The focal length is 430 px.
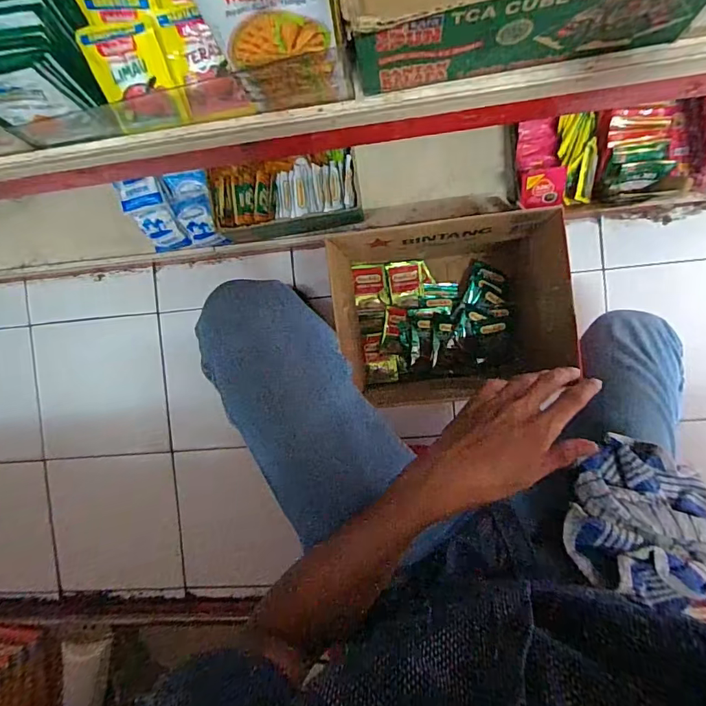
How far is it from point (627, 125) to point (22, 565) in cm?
159.6

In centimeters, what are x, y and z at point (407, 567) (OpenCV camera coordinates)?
(5.5, 22.0, 44.5)

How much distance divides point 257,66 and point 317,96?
62 mm

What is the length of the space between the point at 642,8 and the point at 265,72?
27.3 cm

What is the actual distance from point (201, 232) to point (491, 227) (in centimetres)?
50.9

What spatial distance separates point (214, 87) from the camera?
0.376m

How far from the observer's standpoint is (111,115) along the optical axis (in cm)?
39.1

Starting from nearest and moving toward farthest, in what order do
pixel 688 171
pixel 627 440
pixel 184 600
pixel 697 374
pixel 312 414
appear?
pixel 312 414 < pixel 627 440 < pixel 688 171 < pixel 697 374 < pixel 184 600

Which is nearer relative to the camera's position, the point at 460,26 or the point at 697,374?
the point at 460,26

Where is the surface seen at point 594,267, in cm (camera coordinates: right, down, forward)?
(46.5, -16.4, 83.5)

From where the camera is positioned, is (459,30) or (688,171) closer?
(459,30)

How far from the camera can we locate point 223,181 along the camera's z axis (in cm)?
72.1

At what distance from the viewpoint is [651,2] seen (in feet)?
0.986

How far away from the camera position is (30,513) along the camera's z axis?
1127 mm

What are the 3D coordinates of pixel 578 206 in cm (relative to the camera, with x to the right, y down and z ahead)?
(39.0, -25.3, 75.2)

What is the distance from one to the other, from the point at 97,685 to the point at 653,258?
4.442 ft

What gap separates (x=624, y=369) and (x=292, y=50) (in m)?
0.521

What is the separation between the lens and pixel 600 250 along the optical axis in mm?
825

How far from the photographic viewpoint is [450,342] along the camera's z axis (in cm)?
82.0

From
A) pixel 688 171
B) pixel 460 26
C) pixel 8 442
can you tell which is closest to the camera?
pixel 460 26

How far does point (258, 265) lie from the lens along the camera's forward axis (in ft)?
2.990

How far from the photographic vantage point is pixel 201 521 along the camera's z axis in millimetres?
998

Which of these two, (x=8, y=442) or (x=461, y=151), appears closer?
(x=461, y=151)
